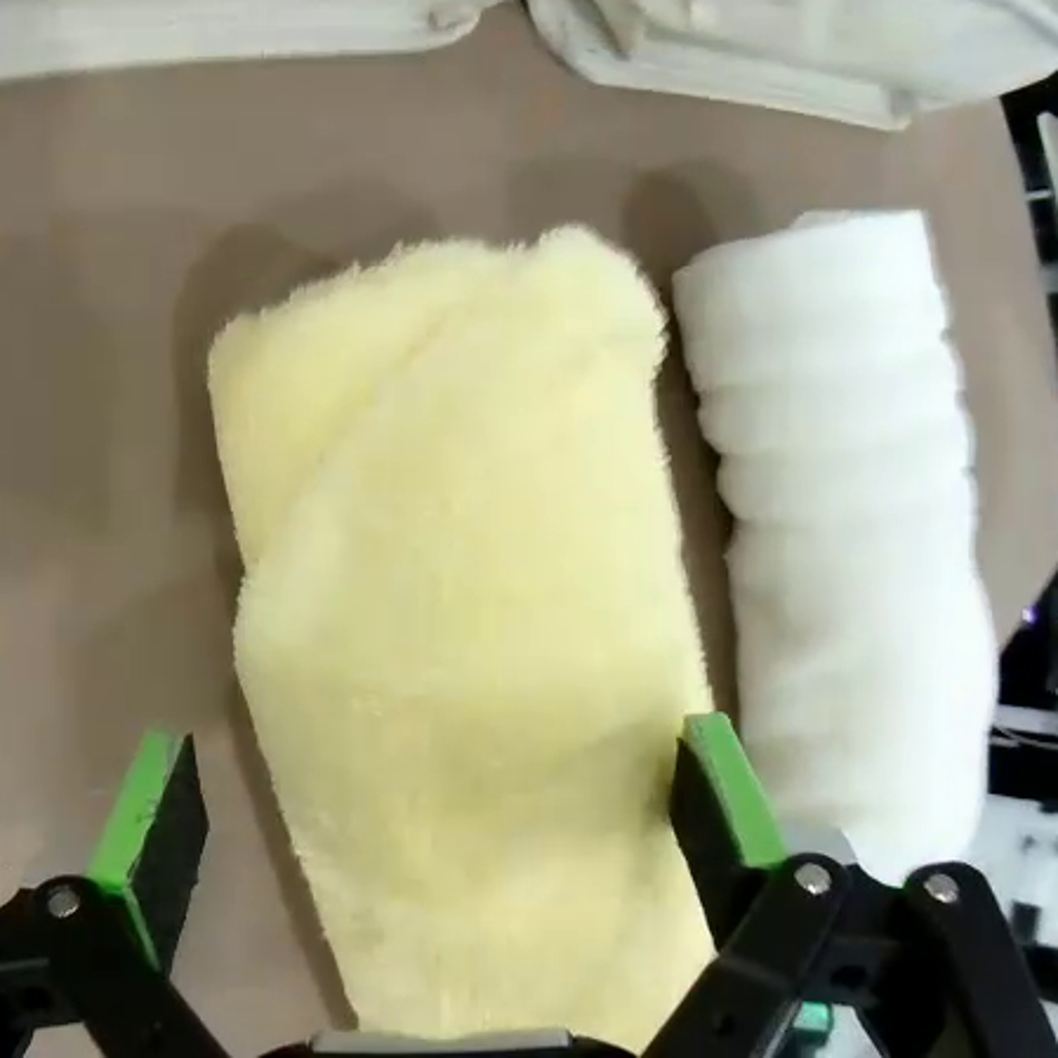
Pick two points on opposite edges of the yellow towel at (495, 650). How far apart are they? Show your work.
Physical span ≈ 8.2 cm
Opposite edges: (238, 681), (696, 626)
Span in the image = √((696 − 238)² + (681 − 626)²) = 461 px
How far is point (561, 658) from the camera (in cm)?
13.1
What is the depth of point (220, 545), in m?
0.17
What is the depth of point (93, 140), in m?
0.15
